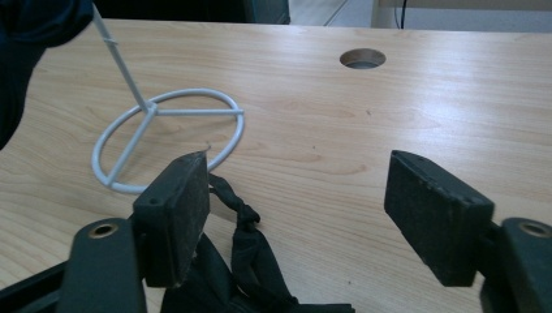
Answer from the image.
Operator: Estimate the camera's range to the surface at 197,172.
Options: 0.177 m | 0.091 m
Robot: 0.091 m
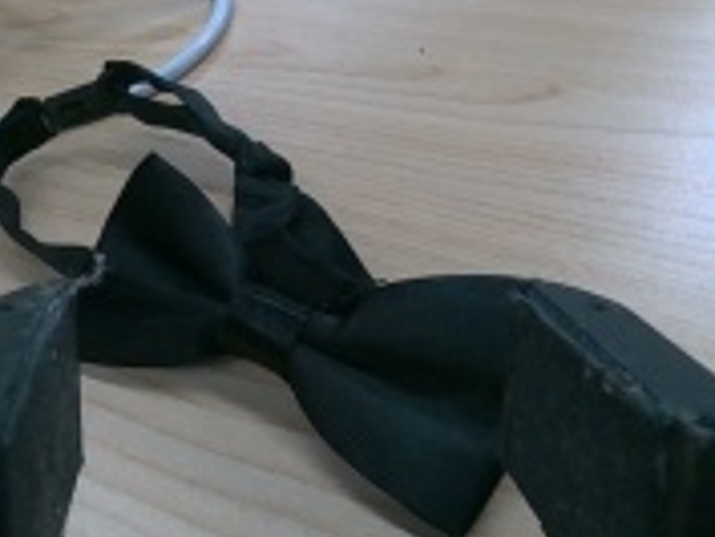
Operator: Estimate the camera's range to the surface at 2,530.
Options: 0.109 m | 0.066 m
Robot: 0.066 m
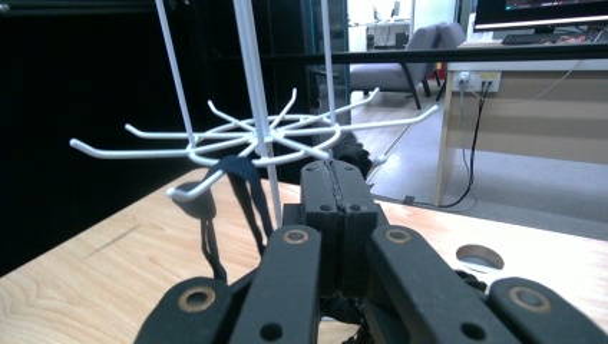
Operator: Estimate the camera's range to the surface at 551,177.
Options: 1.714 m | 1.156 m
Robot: 1.714 m
